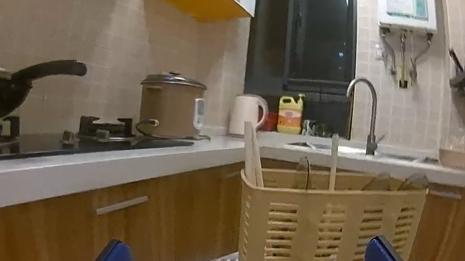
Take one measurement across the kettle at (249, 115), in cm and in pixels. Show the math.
Real size ≈ 19.2 cm
Endpoints: (231, 112), (264, 119)
Size in pixels = √((264 - 231)² + (119 - 112)²) = 34 px
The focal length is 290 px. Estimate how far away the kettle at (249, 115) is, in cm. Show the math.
Depth = focal length · real size / size in pixels = 290 · 19.2 / 34 = 163.8 cm
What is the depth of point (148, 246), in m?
0.64
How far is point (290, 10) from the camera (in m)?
1.74
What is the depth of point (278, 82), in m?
1.81
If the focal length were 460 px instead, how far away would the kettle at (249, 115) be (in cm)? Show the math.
Depth = focal length · real size / size in pixels = 460 · 19.2 / 34 = 259.8 cm
